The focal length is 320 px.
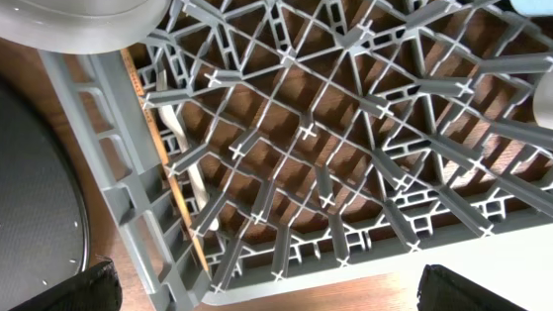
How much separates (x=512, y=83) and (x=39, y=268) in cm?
55.1

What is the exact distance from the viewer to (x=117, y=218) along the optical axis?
9.88 inches

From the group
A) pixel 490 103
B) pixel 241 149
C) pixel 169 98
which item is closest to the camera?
pixel 241 149

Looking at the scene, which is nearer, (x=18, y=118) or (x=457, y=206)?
(x=457, y=206)

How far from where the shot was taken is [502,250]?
11.81 inches

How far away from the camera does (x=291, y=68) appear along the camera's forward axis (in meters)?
0.304

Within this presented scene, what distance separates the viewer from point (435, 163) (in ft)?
0.998

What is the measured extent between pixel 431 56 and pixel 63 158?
38.7 cm

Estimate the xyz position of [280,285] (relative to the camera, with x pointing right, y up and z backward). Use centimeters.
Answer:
(0.4, -13.4, -32.8)

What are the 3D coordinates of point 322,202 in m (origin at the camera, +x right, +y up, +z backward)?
(0.034, -0.034, -0.235)

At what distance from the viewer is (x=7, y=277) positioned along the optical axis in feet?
1.300

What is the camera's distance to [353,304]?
1.188 ft

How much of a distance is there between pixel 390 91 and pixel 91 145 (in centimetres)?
24.9

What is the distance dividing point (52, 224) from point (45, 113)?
13.1cm

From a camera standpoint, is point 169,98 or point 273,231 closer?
point 169,98

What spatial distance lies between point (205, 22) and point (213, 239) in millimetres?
221

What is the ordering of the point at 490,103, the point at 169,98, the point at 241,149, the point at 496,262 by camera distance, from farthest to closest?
the point at 496,262 > the point at 490,103 > the point at 169,98 > the point at 241,149

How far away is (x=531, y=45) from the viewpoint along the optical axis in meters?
0.273

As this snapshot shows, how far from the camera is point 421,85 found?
0.280 m

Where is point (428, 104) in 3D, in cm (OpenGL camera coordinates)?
(13.5, 4.5, -28.6)

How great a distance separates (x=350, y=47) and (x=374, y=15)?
51 mm

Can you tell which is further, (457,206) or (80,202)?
(80,202)

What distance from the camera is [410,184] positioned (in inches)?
11.68
